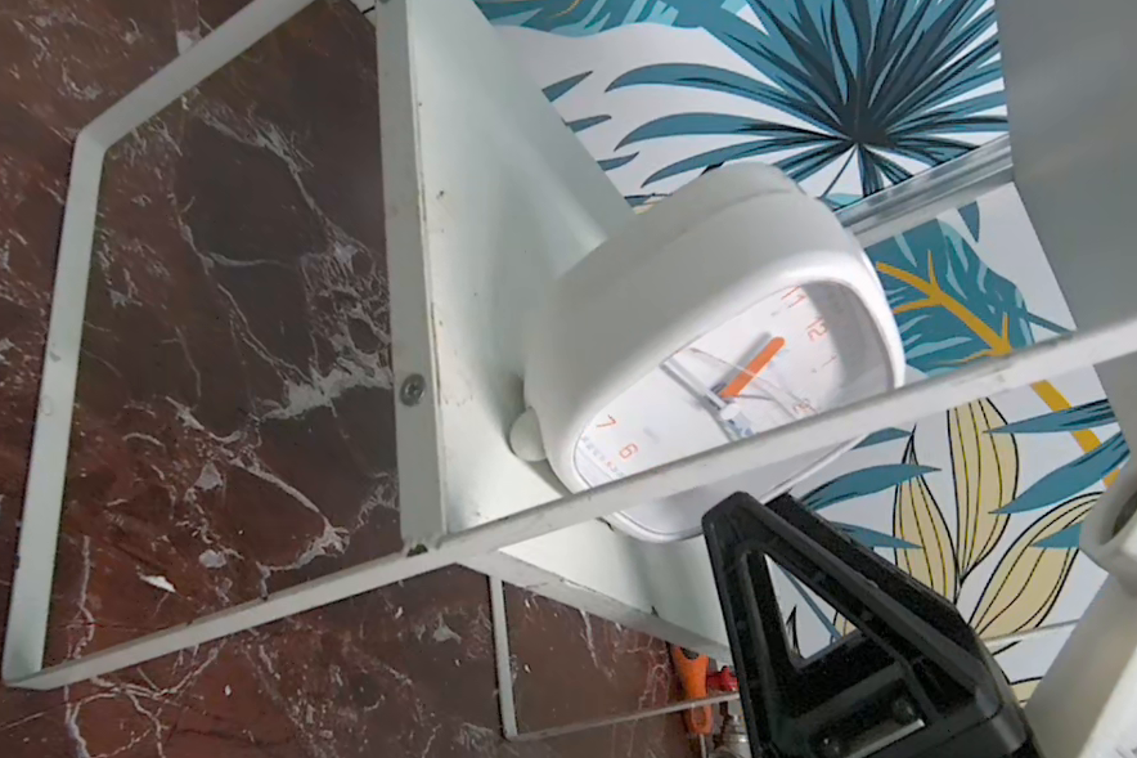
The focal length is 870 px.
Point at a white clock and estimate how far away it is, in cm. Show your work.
Position in the image: (722, 327)
Endpoints: (526, 373), (866, 257)
Apparent size = √((866 - 526)² + (373 - 257)²) = 359 px
True size ≈ 8.4 cm
Distance from the camera = focal length · true size / apparent size = 870 · 8.4 / 359 = 20.4 cm
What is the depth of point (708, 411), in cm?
23.6
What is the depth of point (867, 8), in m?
0.71
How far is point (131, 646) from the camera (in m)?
0.23
